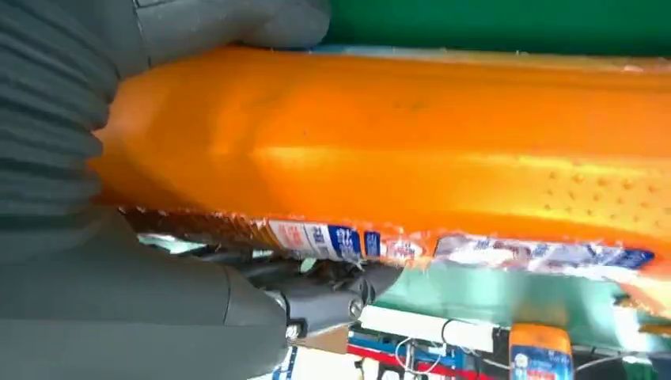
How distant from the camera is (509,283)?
33.3 centimetres

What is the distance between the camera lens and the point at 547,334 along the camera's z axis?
0.51 meters

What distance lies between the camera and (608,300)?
1.077ft

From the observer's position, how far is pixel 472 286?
374 mm

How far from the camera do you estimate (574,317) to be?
42.5 centimetres

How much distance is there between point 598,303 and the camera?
34.2 centimetres

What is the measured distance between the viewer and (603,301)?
13.02 inches

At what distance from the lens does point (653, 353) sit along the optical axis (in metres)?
0.54

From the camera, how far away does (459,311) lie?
0.54m
